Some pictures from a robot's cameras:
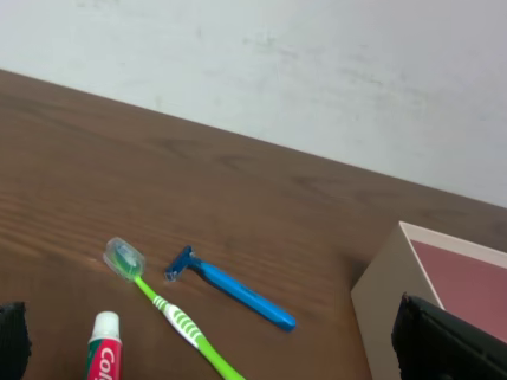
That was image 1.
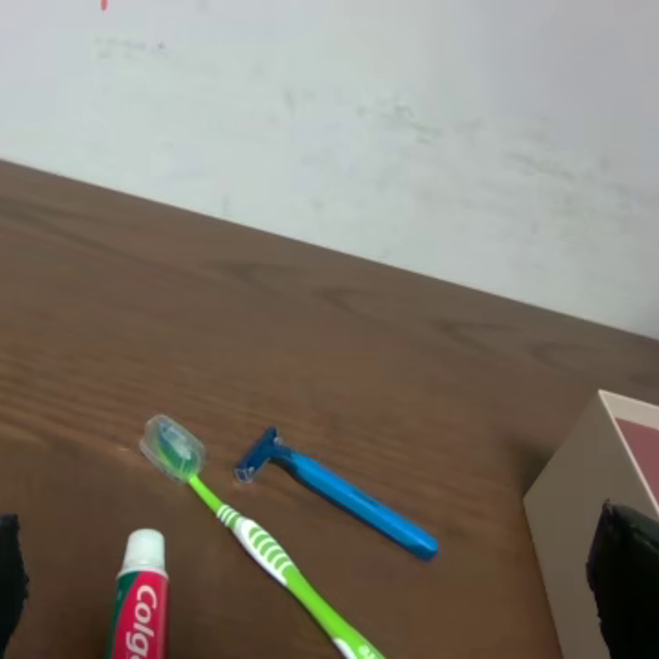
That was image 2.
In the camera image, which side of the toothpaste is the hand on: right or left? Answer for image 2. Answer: right
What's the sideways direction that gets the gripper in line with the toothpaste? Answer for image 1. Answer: left
